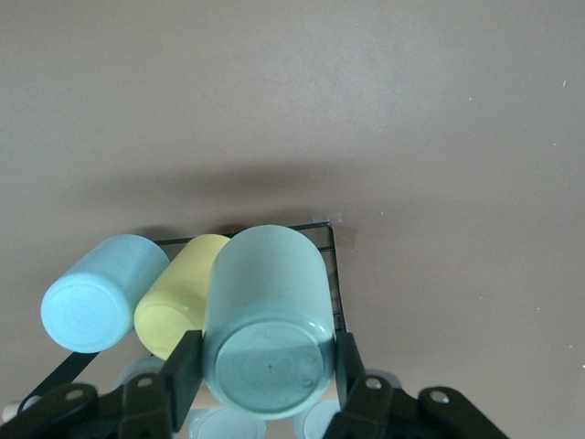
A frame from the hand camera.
Query: So how long's the mint-green cup?
Result: about 0.098 m
Query: Any idea how wide the mint-green cup is?
Result: about 0.056 m
Query: The mint-green cup is how far from the camera?
Result: about 0.141 m
